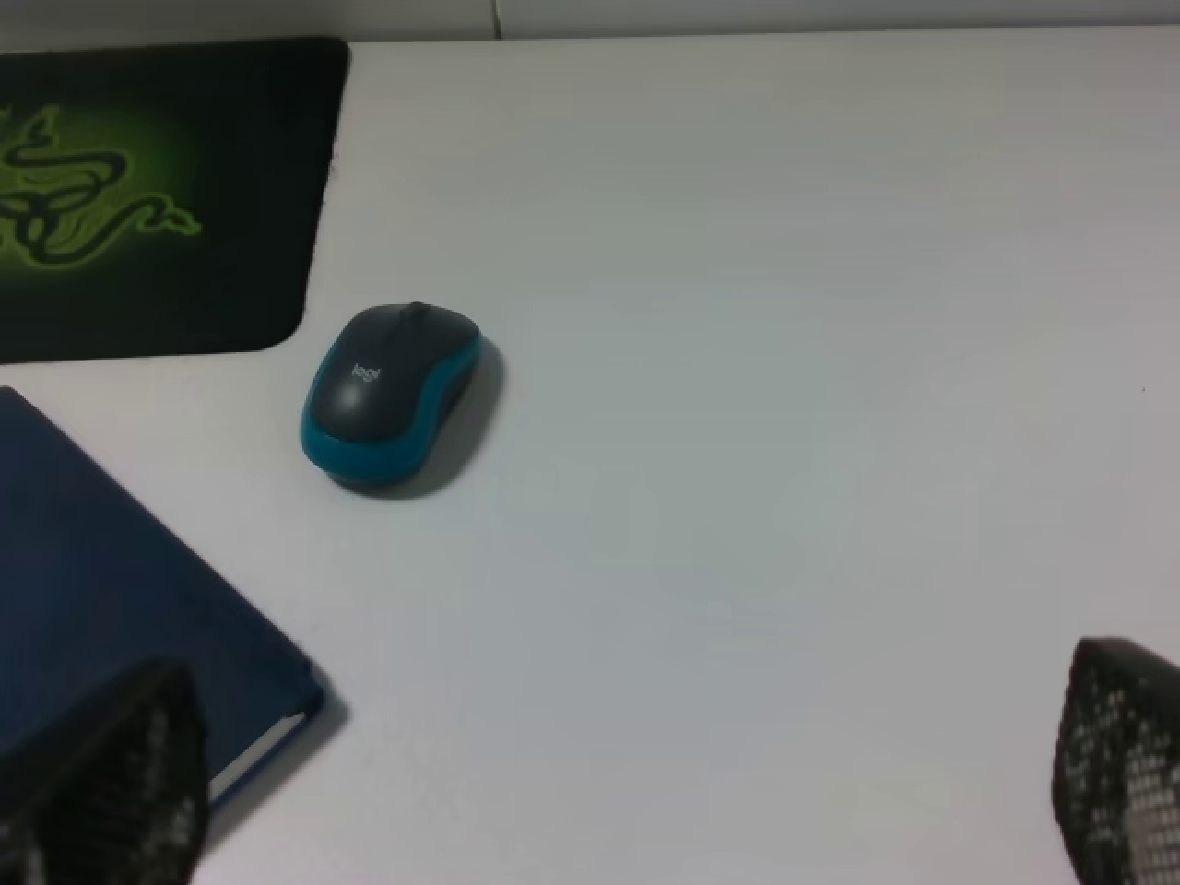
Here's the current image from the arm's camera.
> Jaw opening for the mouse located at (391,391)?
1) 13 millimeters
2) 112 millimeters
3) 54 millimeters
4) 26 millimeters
3
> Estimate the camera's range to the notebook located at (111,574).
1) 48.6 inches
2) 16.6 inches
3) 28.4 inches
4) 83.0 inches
2
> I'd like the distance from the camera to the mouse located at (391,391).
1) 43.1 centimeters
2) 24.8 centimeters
1
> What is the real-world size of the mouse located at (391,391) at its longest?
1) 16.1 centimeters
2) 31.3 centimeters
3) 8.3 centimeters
3
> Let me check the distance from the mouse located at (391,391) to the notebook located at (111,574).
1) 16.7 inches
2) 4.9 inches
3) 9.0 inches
2
